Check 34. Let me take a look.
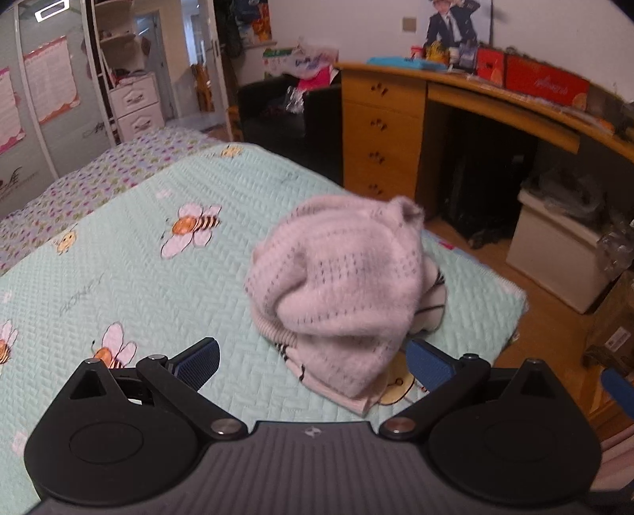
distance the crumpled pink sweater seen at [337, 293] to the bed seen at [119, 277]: 47 centimeters
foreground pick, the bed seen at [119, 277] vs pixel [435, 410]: pixel [435, 410]
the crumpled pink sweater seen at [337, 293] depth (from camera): 27 centimeters
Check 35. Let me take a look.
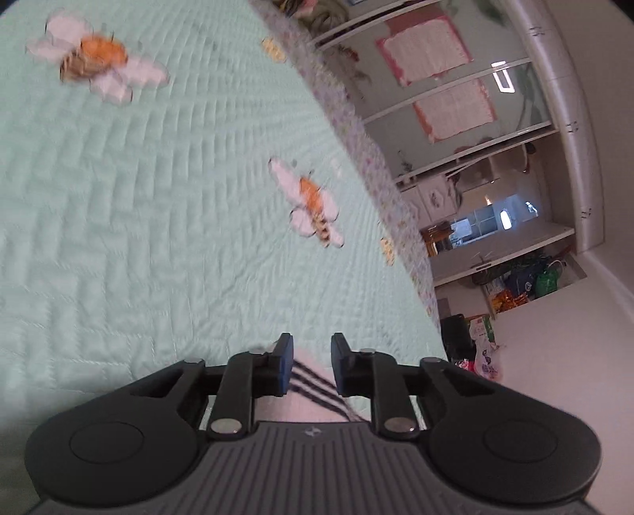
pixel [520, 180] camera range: 229 centimeters
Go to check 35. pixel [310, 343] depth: 29 centimeters
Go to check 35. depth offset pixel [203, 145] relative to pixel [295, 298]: -5 centimeters
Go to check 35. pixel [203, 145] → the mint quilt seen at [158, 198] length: 9 centimeters
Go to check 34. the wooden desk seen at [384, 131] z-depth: 103 centimeters
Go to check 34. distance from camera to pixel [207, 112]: 244 centimeters
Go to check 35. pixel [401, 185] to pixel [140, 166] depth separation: 208 centimeters
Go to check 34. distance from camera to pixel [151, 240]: 57 centimeters
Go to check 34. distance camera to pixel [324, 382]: 29 centimeters
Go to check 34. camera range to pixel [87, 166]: 112 centimeters
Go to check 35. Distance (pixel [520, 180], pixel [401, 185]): 134 centimeters
